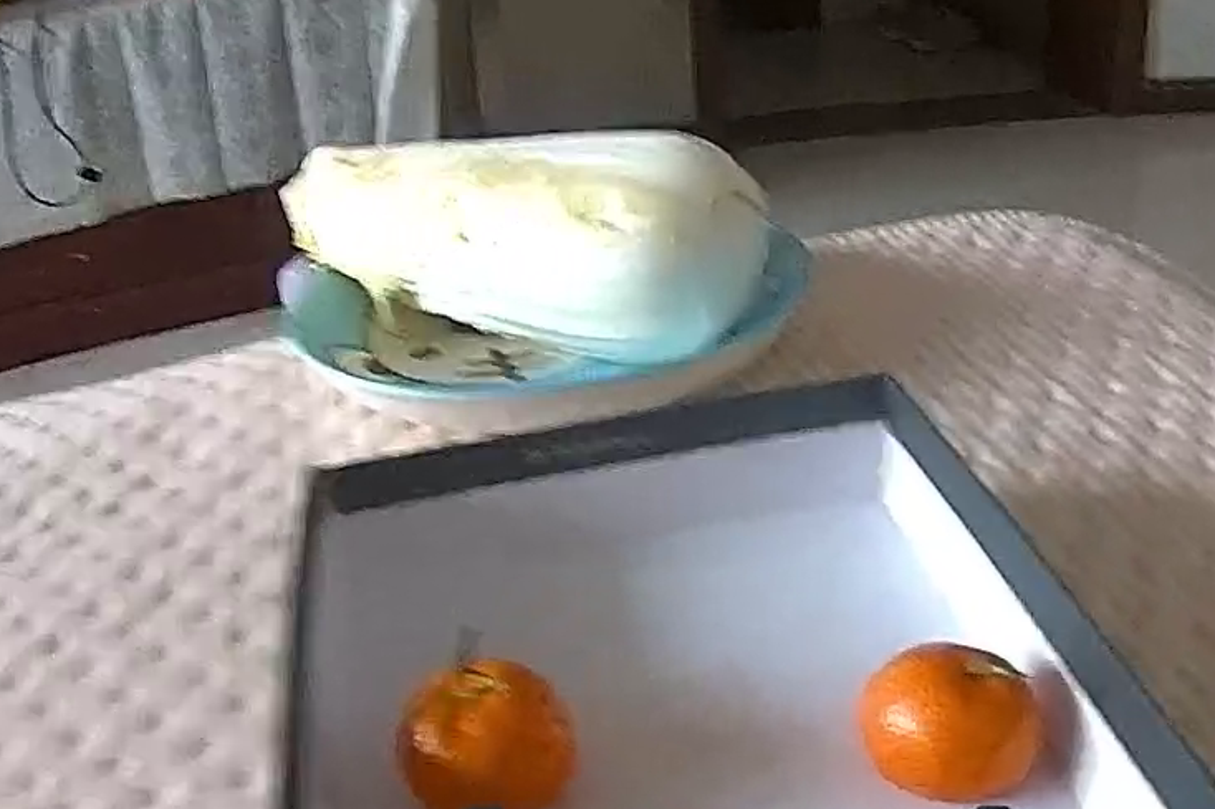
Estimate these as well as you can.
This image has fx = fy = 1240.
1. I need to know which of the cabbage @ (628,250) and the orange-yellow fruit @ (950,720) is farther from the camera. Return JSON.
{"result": "cabbage"}
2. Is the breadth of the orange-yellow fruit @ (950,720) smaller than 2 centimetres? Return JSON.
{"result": false}
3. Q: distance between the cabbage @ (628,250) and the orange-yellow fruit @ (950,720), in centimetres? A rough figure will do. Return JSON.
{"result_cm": 23}
